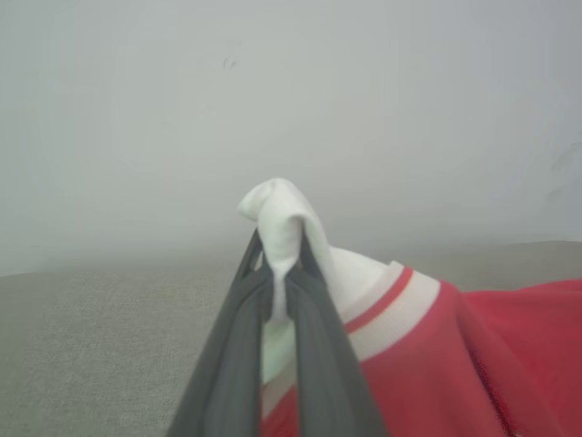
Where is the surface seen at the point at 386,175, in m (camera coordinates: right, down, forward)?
(0.189, -0.086, 0.585)

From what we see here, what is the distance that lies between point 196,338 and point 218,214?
0.31m

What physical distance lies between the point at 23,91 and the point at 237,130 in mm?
334

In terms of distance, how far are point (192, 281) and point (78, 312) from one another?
0.418ft

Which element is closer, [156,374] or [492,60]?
[156,374]

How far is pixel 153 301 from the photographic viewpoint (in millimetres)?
354

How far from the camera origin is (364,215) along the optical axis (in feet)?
2.04

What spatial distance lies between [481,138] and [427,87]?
0.17m

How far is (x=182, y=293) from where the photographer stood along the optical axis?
14.53 inches

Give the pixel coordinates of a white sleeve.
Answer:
(285, 224)

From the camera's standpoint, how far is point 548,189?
65.3 cm

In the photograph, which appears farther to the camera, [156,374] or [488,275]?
[488,275]

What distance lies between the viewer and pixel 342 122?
52.3 cm

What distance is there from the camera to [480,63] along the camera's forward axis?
50.1cm

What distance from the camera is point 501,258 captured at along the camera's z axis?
0.47 meters

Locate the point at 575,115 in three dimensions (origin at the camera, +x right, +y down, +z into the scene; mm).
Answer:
(580, -210, 570)

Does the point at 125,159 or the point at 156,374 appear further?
the point at 125,159

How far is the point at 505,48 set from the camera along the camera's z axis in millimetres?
493
